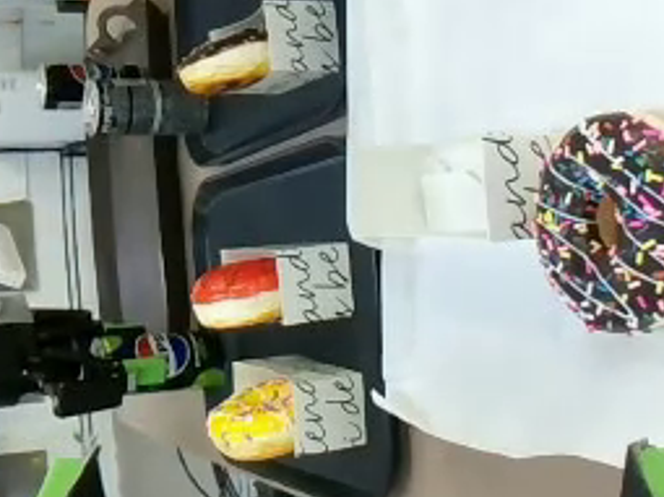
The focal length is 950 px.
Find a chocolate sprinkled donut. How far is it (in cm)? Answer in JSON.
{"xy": [623, 219], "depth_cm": 37.8}
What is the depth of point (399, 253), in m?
0.551
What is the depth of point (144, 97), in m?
0.844
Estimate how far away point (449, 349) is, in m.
0.519
